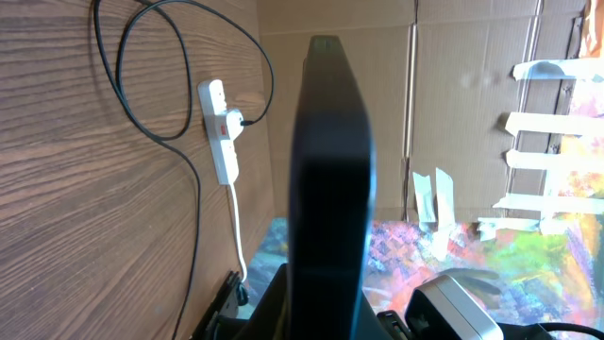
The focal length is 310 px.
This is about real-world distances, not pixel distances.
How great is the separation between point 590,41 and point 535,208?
1.537 feet

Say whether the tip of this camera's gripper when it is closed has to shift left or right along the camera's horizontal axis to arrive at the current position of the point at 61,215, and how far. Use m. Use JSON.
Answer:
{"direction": "left", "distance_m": 0.228}

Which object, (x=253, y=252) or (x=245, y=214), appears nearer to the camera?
(x=245, y=214)

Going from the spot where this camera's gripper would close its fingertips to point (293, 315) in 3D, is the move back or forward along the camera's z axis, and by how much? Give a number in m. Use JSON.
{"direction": "back", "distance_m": 0.040}

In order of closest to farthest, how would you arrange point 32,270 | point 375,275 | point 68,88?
point 32,270, point 68,88, point 375,275

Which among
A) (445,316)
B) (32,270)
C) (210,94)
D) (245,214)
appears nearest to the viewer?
(445,316)

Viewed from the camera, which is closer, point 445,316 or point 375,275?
point 445,316

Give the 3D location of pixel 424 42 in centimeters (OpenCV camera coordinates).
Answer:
(33.6, -35.4, 84.6)

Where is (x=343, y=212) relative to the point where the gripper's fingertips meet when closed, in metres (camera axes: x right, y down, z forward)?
(0.007, -0.027, -0.047)

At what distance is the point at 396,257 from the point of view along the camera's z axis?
1047mm

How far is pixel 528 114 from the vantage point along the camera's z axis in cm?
84.7

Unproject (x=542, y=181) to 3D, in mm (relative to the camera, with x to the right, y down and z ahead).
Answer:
(704, 33, 894)

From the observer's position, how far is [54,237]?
280 millimetres

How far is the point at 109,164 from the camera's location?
0.346 m

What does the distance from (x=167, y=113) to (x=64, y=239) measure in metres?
0.222

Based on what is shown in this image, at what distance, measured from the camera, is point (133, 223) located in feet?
1.256

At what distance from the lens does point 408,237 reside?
3.332 ft

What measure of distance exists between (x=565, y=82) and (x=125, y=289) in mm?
1090

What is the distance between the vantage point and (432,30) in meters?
0.835

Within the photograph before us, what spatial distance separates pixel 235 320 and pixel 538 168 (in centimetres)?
91.5

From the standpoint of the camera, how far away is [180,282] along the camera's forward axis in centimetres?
48.5

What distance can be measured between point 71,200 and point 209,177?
295 mm

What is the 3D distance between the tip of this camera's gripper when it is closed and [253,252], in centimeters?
77.2

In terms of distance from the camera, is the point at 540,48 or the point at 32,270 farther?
the point at 540,48

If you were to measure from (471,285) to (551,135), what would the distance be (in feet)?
1.738

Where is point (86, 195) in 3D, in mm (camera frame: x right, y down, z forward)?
(-224, 25, 315)

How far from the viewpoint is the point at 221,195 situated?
2.086ft
